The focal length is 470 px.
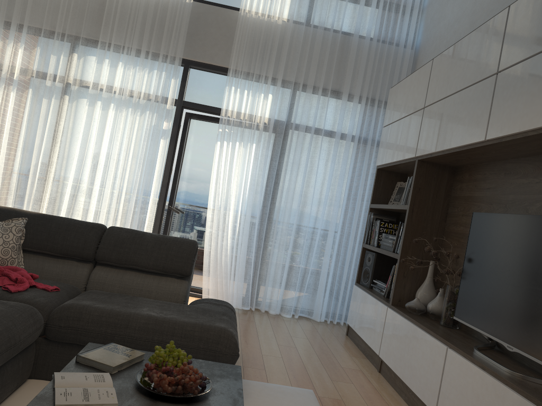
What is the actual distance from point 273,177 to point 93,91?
6.58ft

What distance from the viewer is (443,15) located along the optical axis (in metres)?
4.53

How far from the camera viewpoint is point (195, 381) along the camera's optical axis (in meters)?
1.73

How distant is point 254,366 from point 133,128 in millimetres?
2838

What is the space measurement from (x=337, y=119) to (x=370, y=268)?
1611 mm

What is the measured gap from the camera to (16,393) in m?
2.23

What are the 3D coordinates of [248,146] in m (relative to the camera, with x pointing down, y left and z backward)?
(-0.60, 0.24, -4.94)

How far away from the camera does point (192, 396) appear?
1701mm

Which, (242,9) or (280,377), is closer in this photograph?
(280,377)

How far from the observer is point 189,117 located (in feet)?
17.2

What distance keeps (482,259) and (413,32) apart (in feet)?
10.1

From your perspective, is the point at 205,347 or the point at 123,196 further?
the point at 123,196

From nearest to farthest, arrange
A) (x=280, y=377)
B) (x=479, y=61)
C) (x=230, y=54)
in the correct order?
(x=479, y=61) → (x=280, y=377) → (x=230, y=54)

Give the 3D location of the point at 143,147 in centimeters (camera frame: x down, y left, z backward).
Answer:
(-57, 129, -476)

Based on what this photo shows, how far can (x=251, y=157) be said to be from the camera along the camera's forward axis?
4.93 m

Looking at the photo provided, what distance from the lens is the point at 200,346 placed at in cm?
245

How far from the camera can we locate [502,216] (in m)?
2.69

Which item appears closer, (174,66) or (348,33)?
(174,66)

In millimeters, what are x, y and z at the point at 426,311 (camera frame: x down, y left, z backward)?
(808, -1154, -3488)

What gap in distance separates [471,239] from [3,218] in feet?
10.1

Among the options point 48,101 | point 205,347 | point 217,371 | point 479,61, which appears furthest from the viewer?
point 48,101

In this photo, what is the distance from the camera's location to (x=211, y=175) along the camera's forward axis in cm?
477

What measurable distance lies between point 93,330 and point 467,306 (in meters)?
2.16
